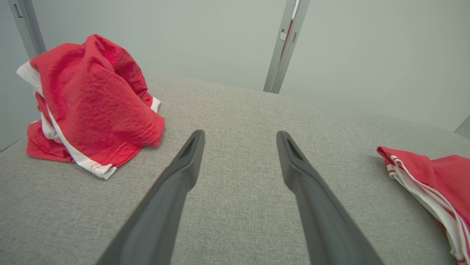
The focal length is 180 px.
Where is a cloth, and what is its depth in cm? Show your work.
Location: (100, 122)
Edges: (47, 51), (117, 166)
Apparent size = √((117 − 47)² + (166 − 51)²) = 135 px
True size ≈ 15.0 cm
Depth = focal length × true size ÷ apparent size = 180 × 15.0 ÷ 135 = 20.0 cm
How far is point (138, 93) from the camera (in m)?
0.258
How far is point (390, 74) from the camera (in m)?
0.723
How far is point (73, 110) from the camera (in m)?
0.185
